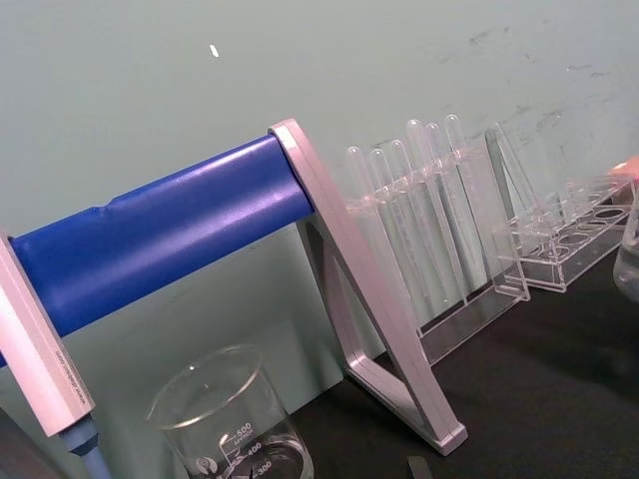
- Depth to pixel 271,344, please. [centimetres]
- About 48.7 centimetres
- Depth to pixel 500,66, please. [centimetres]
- About 60.3 centimetres
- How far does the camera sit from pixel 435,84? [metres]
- About 0.561 metres
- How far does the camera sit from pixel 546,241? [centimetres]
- About 58.5 centimetres
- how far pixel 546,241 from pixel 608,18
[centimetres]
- About 43.8 centimetres
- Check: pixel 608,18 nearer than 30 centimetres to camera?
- No
